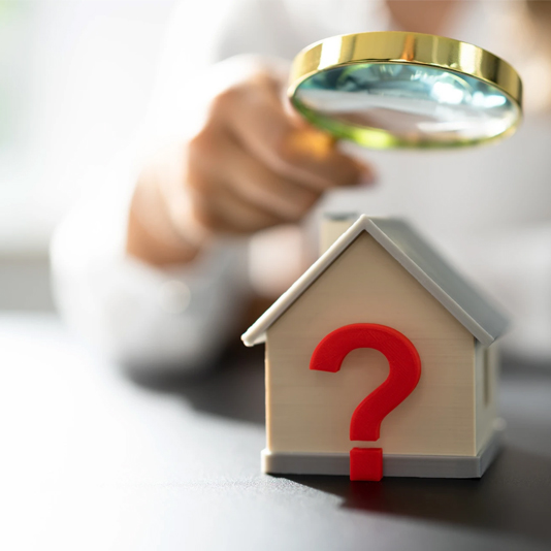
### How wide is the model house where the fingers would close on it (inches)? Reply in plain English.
Something like 2.8 in.

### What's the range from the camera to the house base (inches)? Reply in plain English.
Around 10.2 in.

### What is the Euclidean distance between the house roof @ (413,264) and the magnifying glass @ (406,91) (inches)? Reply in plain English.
It comes to 2.3 in.

